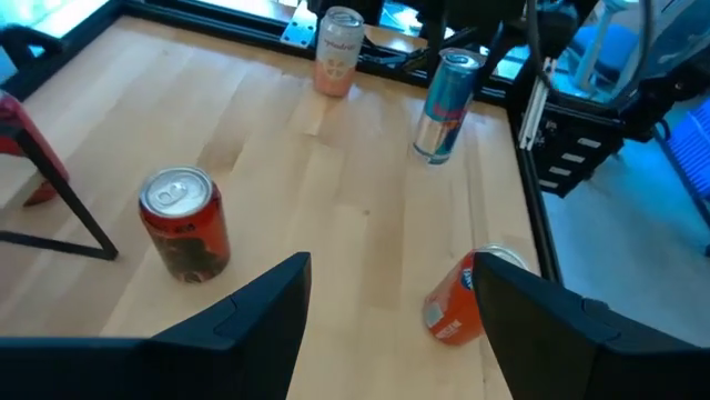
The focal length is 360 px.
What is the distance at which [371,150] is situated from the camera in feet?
1.789

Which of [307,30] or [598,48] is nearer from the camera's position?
[307,30]

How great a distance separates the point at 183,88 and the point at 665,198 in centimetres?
240.4

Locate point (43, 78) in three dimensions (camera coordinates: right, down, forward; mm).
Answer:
(-439, -175, 497)

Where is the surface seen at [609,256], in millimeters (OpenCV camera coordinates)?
(1142, 238, 1615)

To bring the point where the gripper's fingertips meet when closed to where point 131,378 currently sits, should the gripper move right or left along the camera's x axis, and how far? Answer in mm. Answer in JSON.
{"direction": "left", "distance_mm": 33}

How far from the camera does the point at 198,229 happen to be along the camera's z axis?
297 millimetres

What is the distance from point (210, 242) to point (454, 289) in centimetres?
22.6

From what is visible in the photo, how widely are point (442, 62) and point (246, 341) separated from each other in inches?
16.08

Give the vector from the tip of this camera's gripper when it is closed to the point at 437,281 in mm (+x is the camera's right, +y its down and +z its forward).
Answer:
(86, 75, 325)

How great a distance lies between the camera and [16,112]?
1.065ft

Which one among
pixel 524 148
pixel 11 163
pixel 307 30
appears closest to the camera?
pixel 11 163

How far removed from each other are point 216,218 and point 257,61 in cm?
40.3

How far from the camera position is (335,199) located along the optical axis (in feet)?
1.567

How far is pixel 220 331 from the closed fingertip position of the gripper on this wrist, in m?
0.059

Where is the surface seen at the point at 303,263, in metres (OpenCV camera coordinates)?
(-0.015, 0.016, 0.096)

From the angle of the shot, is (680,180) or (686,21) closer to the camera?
(686,21)

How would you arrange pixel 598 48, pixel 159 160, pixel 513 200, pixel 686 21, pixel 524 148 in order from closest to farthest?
pixel 159 160 < pixel 513 200 < pixel 524 148 < pixel 686 21 < pixel 598 48

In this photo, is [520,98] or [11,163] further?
[520,98]

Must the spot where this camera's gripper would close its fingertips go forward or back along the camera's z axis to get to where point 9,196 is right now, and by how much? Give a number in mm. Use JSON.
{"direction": "forward", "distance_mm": 130}

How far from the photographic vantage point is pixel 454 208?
509mm

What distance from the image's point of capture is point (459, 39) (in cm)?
59.1

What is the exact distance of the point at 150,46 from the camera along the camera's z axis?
1.933 feet

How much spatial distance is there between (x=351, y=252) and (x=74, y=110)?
421 millimetres

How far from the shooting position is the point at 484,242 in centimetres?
48.3

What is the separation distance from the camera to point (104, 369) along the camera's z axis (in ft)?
0.118

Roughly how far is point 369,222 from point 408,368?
0.179 meters
